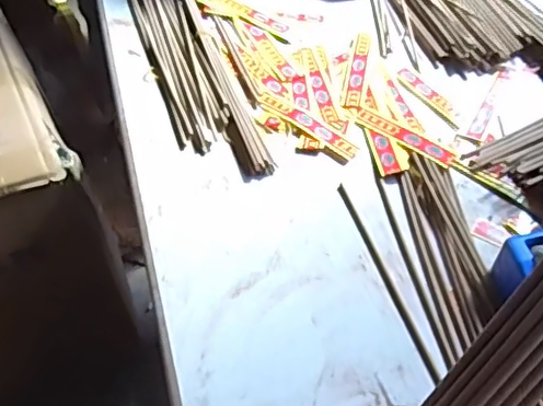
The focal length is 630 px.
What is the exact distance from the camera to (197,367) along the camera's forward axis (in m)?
0.488

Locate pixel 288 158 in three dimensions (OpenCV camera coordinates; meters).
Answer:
(0.019, -0.044, 0.643)

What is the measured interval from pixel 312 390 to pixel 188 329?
0.368 ft

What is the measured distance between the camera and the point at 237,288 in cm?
53.9

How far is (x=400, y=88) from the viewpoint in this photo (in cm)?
71.3

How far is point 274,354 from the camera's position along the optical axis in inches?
19.55

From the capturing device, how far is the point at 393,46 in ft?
2.508

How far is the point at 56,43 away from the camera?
4.691 feet

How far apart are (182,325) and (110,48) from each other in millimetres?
392

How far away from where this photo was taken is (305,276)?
0.545 m

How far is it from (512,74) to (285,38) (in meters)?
0.275

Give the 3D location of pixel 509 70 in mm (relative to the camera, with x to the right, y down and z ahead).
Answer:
(285, -157, 739)

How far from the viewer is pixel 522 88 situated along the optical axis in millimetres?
715

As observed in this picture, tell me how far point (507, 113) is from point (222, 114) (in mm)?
311

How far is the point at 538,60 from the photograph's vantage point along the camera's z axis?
0.738m

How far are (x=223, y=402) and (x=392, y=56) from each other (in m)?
0.465

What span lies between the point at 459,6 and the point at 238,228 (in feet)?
1.444

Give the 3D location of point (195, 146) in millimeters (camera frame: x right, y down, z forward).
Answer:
(-74, -55, 653)
